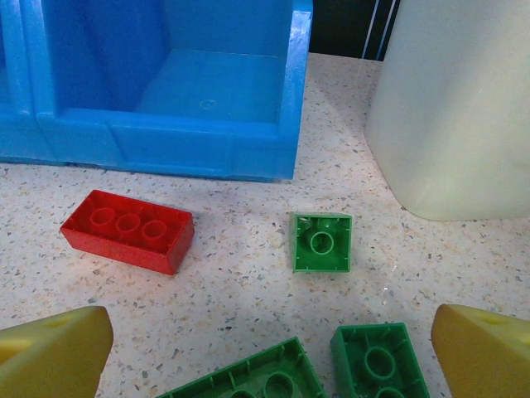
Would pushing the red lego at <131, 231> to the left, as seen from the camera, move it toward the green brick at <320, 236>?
No

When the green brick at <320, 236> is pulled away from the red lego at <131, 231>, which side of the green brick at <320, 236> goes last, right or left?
Left

